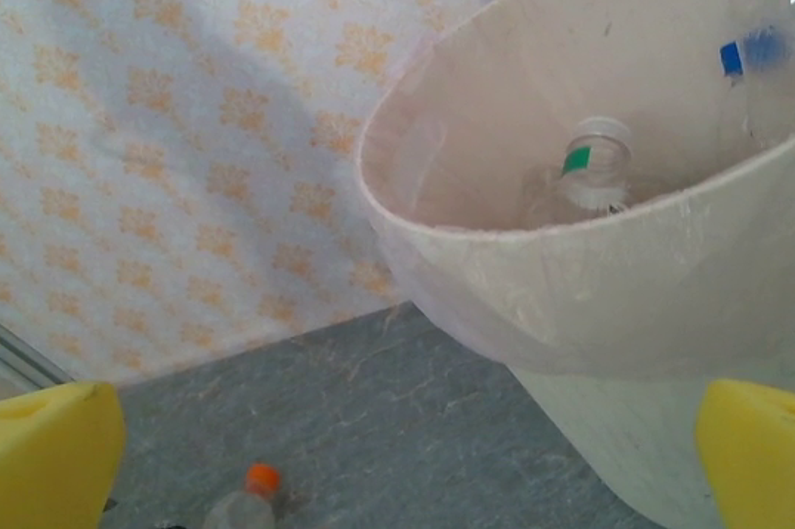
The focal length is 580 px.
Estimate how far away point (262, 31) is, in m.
0.523
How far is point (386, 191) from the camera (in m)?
0.311
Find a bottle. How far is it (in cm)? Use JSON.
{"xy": [241, 520], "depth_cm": 50.0}
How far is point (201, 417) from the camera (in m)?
0.710
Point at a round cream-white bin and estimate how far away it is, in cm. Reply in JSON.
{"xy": [741, 275], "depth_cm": 18.7}
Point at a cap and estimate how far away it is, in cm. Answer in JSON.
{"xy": [263, 479], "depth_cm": 53.6}
